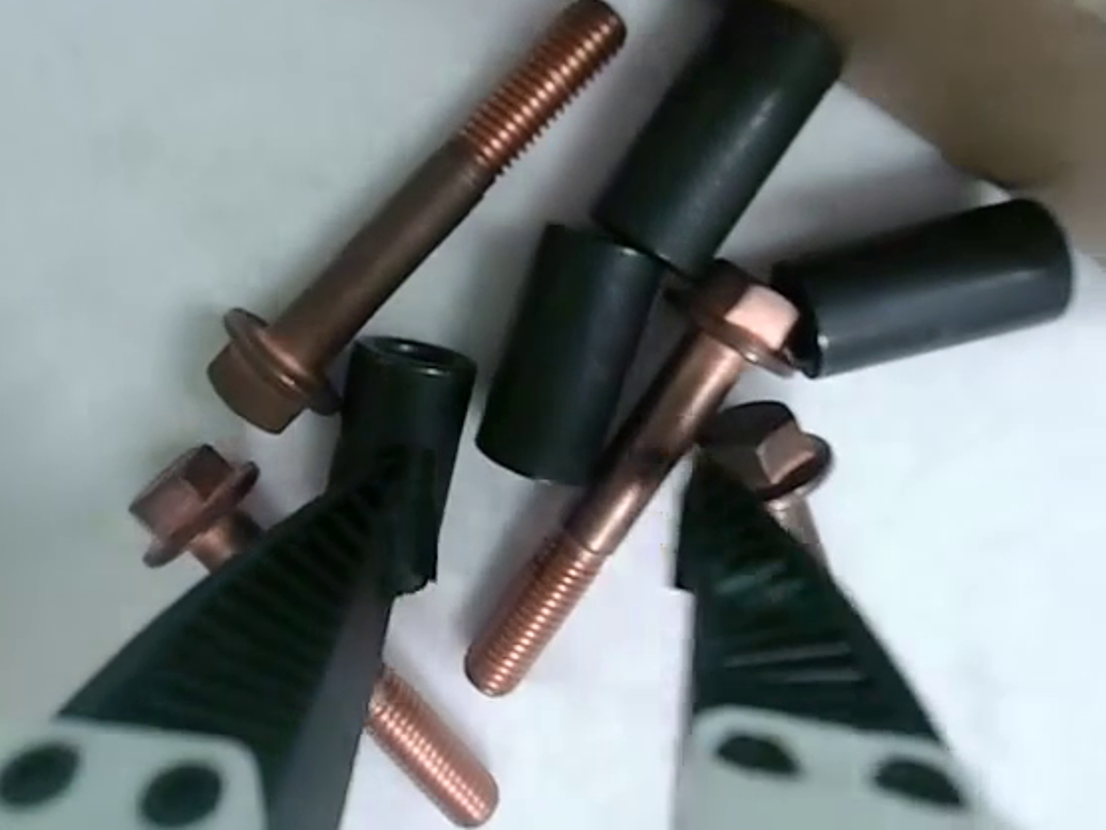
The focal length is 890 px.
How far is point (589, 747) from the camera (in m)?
0.14
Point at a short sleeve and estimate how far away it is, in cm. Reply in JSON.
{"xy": [402, 401], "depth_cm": 12.3}
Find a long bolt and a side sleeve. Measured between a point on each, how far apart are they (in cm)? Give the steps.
Long bolt: at (430, 194), depth ~ 12.3 cm
Side sleeve: at (925, 283), depth ~ 11.3 cm
Difference in the image plane ~ 6.4 cm
Depth difference = 12.3 - 11.3 = 1.0 cm
Straight-line distance = sqrt(difference in the image plane**2 + depth difference**2) = sqrt(6.4**2 + 1.0**2) = 6.5 cm
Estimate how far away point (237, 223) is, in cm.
12.8
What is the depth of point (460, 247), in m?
0.13
